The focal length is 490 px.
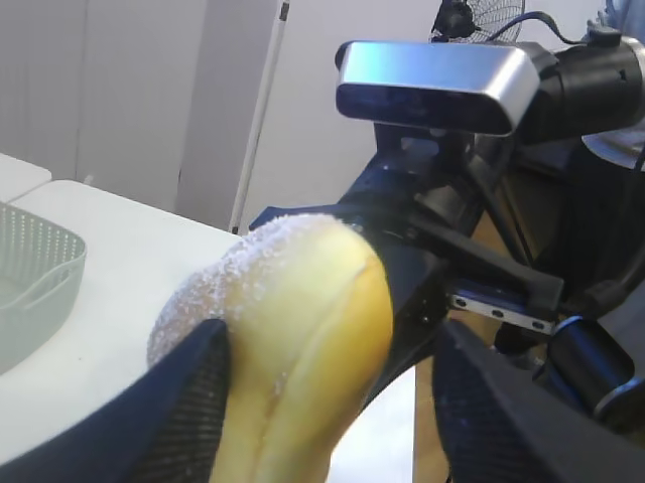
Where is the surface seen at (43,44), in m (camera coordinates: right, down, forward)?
(-0.842, -0.544, 1.506)

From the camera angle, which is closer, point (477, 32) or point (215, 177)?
point (215, 177)

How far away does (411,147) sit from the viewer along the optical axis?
0.864 ft

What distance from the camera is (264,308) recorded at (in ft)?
0.379

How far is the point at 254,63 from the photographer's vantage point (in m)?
1.390

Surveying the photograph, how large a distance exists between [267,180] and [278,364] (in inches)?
56.42

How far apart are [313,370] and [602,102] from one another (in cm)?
25.5

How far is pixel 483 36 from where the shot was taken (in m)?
1.933

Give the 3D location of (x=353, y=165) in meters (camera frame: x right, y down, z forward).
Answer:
(0.091, -0.183, 1.514)

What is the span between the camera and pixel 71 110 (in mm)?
1694

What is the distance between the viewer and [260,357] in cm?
11.4

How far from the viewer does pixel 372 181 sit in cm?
26.1

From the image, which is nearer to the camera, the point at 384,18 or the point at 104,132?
the point at 384,18

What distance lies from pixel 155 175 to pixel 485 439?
1.855m

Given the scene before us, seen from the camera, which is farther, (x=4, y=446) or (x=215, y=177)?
(x=215, y=177)

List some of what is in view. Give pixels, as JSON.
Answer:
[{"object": "basket", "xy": [30, 283]}]

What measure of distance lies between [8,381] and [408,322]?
0.420m

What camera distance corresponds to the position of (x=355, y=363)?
11.7 centimetres
